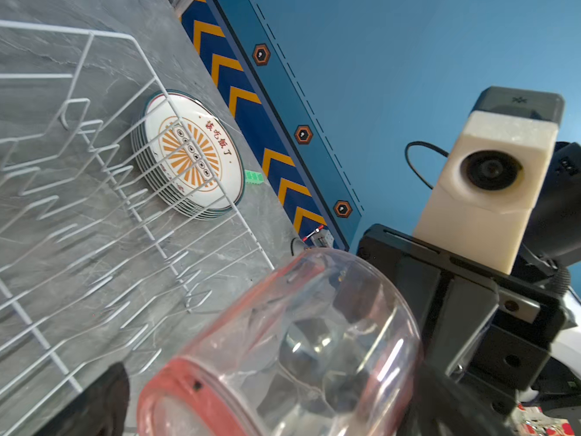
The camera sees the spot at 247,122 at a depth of 73.7 cm.
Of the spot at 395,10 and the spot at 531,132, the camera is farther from the spot at 395,10.
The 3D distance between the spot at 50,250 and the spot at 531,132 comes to 38.1 cm.
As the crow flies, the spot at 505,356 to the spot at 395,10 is 60.6 cm.
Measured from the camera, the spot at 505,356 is 16.5 cm away.
